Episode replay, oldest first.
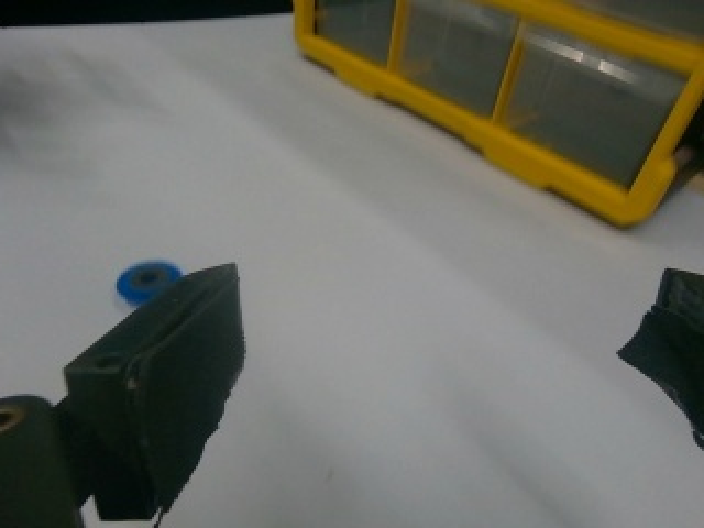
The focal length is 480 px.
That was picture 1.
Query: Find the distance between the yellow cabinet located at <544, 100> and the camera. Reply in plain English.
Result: Its depth is about 0.335 m.
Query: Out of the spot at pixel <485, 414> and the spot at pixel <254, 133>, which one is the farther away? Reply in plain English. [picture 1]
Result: It's the spot at pixel <254, 133>.
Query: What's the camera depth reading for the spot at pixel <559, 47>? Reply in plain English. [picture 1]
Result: The depth is 0.305 m.
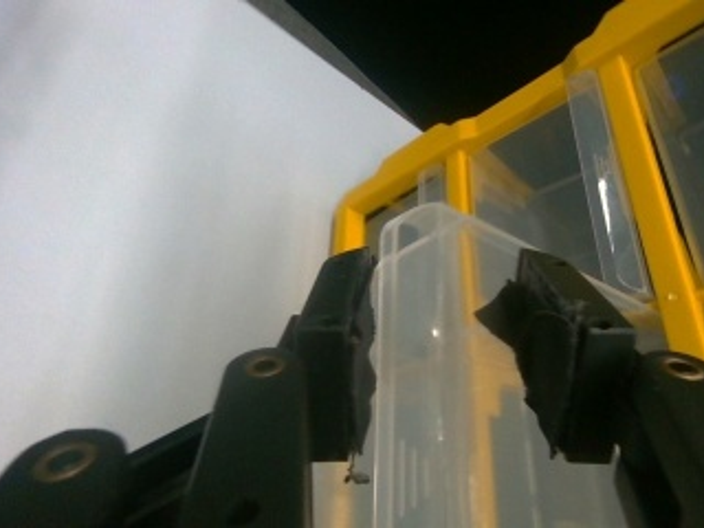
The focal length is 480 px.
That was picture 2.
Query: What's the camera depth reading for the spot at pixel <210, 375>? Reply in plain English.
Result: 0.264 m.
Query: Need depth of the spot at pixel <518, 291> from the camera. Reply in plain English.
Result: Approximately 0.104 m.
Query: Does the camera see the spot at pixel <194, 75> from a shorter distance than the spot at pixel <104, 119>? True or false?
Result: False
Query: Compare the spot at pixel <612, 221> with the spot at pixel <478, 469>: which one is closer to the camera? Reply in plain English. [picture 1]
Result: The closer one is the spot at pixel <478, 469>.
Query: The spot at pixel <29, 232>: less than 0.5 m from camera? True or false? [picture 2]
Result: True
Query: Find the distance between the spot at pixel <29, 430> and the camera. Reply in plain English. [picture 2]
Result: About 0.209 m.
